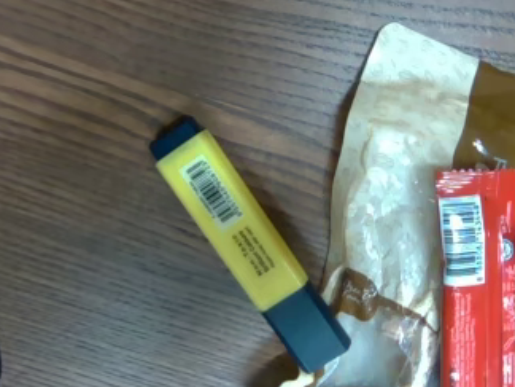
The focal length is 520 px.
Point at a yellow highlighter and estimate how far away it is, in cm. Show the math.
Position in the image: (193, 163)
Opposite edges: (169, 129), (328, 362)
Span in pixels = √((328 - 169)² + (362 - 129)²) = 282 px
Physical span ≈ 11.6 cm
Depth = focal length · physical span / span in pixels = 520 · 11.6 / 282 = 21.4 cm
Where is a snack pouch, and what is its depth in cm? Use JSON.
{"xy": [447, 113], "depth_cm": 20.3}
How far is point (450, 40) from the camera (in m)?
0.212
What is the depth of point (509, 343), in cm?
19.2
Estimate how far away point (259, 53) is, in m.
0.211
